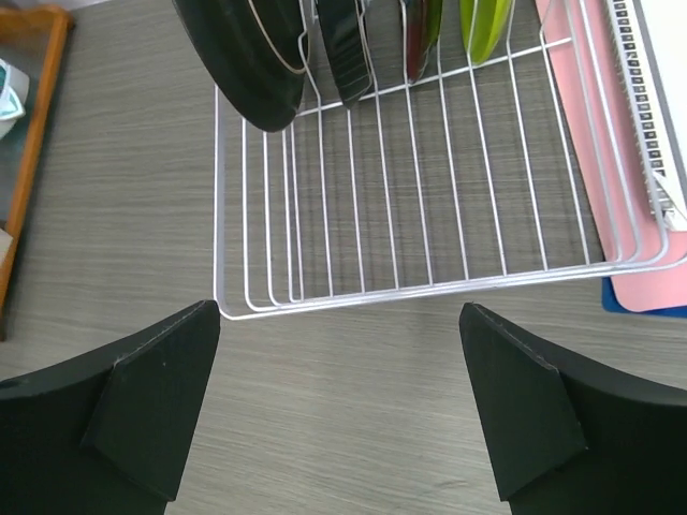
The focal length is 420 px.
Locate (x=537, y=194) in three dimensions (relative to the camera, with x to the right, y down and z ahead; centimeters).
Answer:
(16.1, -5.2, 35.1)

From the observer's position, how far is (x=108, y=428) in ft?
0.27

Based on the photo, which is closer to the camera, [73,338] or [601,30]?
[601,30]

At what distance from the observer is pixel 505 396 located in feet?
0.35

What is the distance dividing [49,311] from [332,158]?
16.73 inches

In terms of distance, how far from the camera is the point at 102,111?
1.878 feet

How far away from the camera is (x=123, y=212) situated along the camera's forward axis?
0.52 m

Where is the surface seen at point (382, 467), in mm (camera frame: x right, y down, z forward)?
(32, 181, 360)

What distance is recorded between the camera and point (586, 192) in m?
0.34

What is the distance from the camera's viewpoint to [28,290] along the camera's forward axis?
0.56 metres

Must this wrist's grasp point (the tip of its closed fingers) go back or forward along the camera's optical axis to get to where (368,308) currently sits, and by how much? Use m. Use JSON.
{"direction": "forward", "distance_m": 0.240}

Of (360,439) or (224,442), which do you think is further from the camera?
(224,442)

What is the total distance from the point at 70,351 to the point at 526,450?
1.889ft

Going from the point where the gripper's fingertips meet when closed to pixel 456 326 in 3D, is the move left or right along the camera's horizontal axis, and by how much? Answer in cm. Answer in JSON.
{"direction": "right", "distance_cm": 9.8}

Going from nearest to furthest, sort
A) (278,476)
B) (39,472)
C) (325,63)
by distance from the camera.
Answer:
(39,472) < (278,476) < (325,63)

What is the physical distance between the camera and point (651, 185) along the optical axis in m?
0.31

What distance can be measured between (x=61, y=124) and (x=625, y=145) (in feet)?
2.27

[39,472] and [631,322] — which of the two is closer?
[39,472]

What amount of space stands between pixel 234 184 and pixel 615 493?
452mm

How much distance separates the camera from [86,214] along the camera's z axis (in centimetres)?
54.9

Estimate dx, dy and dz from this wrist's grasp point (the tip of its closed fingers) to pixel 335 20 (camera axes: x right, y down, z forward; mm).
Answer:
(-4, -176, 131)

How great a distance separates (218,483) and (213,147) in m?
0.36

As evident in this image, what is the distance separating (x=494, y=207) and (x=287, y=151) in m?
0.22

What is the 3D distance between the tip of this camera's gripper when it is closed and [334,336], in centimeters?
25.4

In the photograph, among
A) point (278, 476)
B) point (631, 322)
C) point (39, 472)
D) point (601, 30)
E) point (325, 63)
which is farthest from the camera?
point (325, 63)

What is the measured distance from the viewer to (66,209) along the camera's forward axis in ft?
1.85

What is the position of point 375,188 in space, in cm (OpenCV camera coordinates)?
(2.9, -6.6, 40.7)
